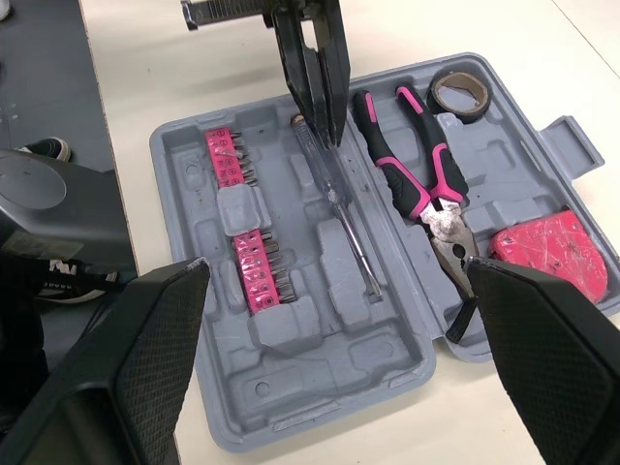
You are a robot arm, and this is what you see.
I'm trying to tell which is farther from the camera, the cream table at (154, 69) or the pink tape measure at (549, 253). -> The cream table, I'd say.
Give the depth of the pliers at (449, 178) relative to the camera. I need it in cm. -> 23.6 cm, roughly.
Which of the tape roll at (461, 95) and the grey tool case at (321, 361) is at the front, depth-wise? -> The grey tool case is nearer the lens.
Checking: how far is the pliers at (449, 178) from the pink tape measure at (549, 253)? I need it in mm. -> About 72 mm.
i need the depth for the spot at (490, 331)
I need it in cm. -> Looks like 9.2 cm.
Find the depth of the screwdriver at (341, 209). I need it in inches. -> Approximately 9.0 in.
